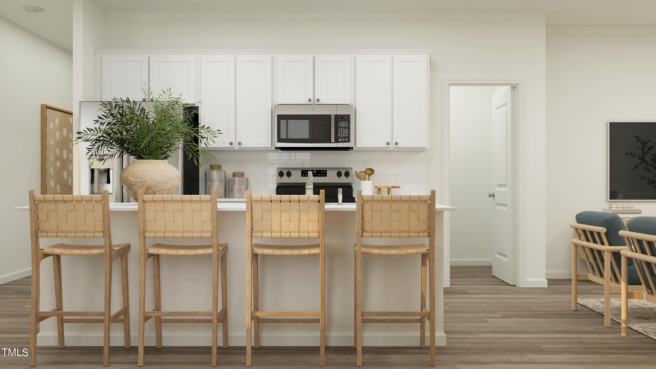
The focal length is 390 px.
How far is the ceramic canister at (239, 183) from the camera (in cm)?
427.3
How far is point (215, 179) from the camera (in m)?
4.191
